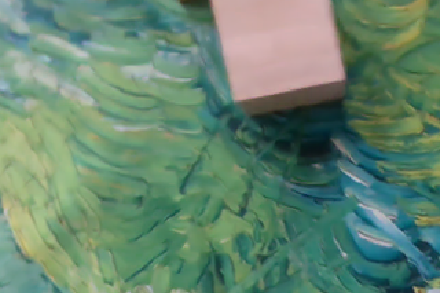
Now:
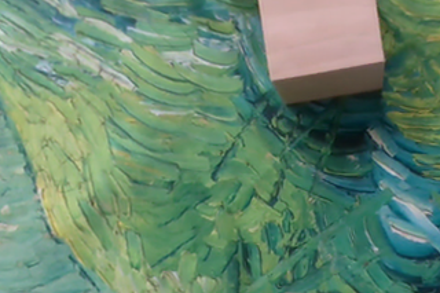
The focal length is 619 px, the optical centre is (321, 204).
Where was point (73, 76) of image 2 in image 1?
[31, 94]
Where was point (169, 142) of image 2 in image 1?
[135, 157]
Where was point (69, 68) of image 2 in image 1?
[26, 86]
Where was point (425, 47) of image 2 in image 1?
[382, 55]
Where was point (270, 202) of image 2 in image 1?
[239, 214]
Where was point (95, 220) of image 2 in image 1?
[65, 238]
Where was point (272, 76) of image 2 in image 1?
[235, 92]
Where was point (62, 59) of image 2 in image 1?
[19, 77]
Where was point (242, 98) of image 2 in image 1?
[206, 110]
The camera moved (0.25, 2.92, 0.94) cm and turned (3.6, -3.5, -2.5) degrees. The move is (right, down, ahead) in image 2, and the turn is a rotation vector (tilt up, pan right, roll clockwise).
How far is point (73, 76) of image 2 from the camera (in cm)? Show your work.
In image 1: (31, 94)
Lens distortion: small
With the camera's turn undone = (31, 94) rotated by (-3.6, 3.5, 2.5) degrees = (82, 125)
Shift in y = 125 - 76 = 49 px
Pixels from centre = 125 - 204 = -79 px
Depth = (focal length * move down - pixels from centre * move ahead) / shift = (619 * 2.92 - (-79) * 0.94) / 49 = (1807.48 - (-74.26)) / 49 = 1881.74 / 49 = 38.4 cm
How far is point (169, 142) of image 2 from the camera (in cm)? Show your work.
In image 1: (135, 157)
Lens distortion: small
With the camera's turn undone = (135, 157) rotated by (-3.6, 3.5, 2.5) degrees = (177, 189)
Shift in y = 189 - 142 = 47 px
Pixels from centre = 189 - 204 = -15 px
Depth = (focal length * move down - pixels from centre * move ahead) / shift = (619 * 2.92 - (-15) * 0.94) / 47 = (1807.48 - (-14.1)) / 47 = 1821.58 / 47 = 38.8 cm
